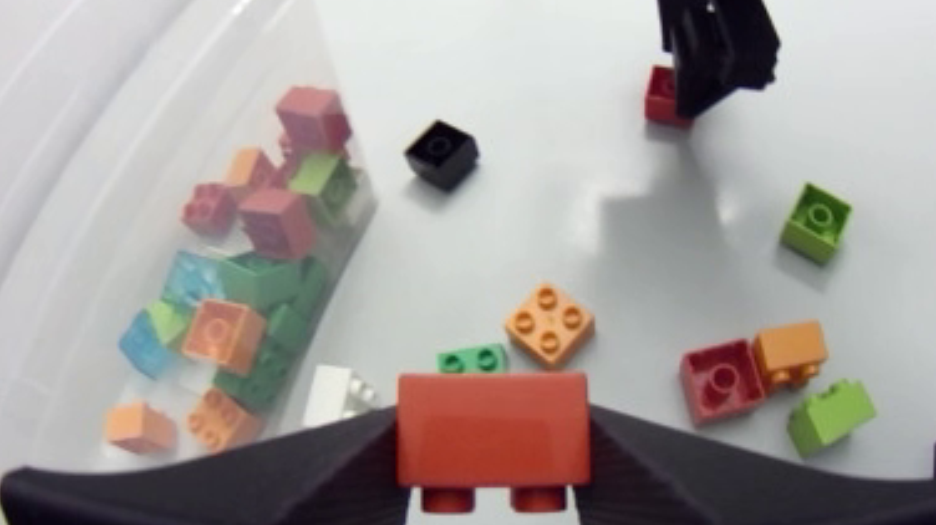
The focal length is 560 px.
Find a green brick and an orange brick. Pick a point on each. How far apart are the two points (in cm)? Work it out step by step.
Green brick: at (817, 220), depth: about 26.9 cm
Orange brick: at (551, 322), depth: about 26.5 cm
Gap in the image plane: about 15.7 cm
Depth gap = 26.9 - 26.5 = 0.4 cm
Distance = sqrt(gap in the image plane^2 + depth gap^2) = sqrt(15.7^2 + 0.4^2) = 15.7 cm
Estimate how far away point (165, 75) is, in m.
0.31
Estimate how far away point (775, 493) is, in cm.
5.1
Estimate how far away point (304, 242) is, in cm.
27.3
